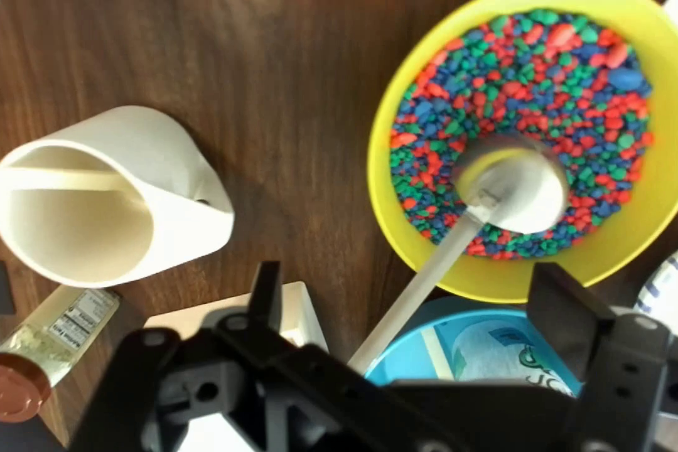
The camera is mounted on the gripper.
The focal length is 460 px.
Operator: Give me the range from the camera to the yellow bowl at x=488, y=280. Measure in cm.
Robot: About 29.0 cm
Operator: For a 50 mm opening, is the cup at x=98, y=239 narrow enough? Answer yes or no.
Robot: No
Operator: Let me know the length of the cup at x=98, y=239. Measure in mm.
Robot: About 120 mm
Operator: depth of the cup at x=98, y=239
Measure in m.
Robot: About 0.267 m
